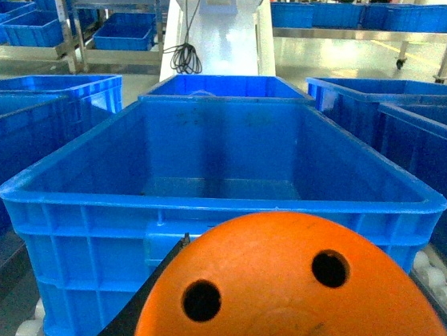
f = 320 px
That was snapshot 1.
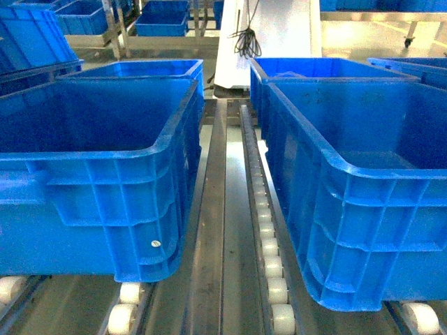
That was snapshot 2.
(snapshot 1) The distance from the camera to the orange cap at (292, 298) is 2.5 inches.
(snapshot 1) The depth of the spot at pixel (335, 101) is 31.7 inches.
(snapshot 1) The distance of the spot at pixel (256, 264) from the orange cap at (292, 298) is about 0.4 inches.
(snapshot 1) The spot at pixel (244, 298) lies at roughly 2.6 inches from the camera.
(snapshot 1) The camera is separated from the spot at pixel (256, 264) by 2.8 inches.
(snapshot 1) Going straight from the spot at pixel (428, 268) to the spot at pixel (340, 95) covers 18.0 inches.
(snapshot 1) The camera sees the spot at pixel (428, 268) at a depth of 16.8 inches.
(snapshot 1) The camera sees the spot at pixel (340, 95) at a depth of 30.3 inches.
